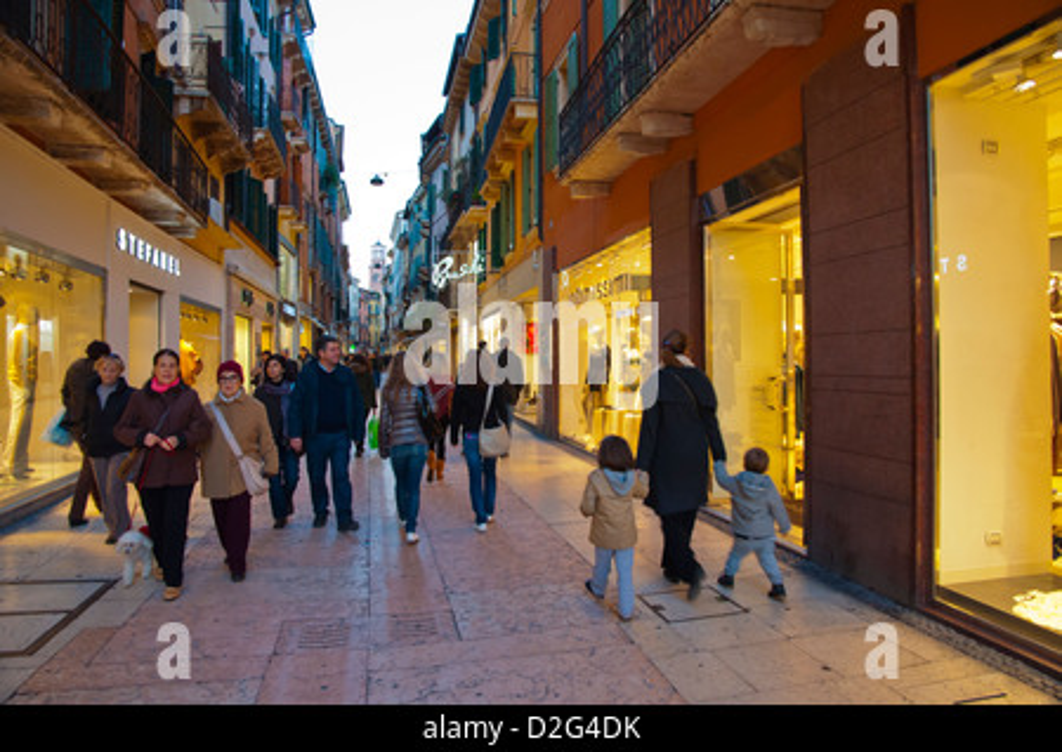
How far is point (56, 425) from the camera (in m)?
6.613
